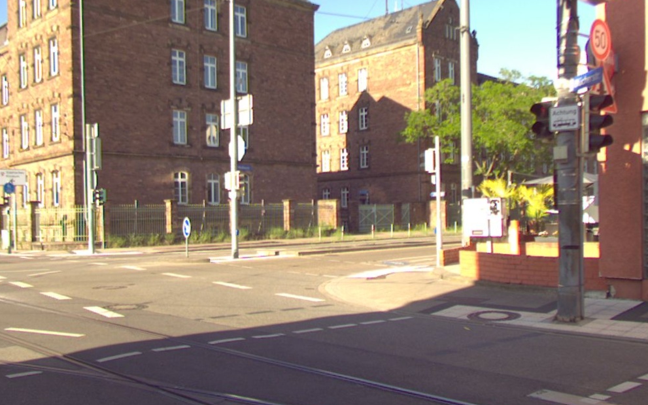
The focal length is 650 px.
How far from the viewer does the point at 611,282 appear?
11064 millimetres

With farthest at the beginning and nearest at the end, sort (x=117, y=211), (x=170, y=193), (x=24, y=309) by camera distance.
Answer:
(x=170, y=193) > (x=117, y=211) > (x=24, y=309)

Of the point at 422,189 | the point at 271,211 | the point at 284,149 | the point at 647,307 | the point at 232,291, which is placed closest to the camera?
the point at 647,307

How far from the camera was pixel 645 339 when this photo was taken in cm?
846

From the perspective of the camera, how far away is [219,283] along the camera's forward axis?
16.2 m

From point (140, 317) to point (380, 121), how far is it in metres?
55.5

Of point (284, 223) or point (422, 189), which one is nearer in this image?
point (284, 223)

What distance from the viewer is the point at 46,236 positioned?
38.0 m

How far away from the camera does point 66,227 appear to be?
36021 millimetres

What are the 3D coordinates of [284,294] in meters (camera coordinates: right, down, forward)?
(-0.87, 1.89, 13.76)

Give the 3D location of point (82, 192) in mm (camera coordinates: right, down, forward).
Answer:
(-13690, -563, 35968)

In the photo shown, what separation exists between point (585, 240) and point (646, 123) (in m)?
8.50

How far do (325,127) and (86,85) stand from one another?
3601cm

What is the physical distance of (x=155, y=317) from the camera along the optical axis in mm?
10123

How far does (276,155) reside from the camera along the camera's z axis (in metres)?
47.2

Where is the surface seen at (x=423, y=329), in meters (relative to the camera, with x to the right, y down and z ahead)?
(1.37, 1.73, 9.24)

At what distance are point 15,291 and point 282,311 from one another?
6879 mm

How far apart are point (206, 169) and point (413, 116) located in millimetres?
22546

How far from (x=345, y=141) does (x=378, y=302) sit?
55723 mm

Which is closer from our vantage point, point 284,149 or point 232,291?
point 232,291

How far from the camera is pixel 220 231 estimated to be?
43.1 m

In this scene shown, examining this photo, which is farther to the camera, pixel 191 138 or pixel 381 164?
pixel 381 164

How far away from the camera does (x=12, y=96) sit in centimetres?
4166
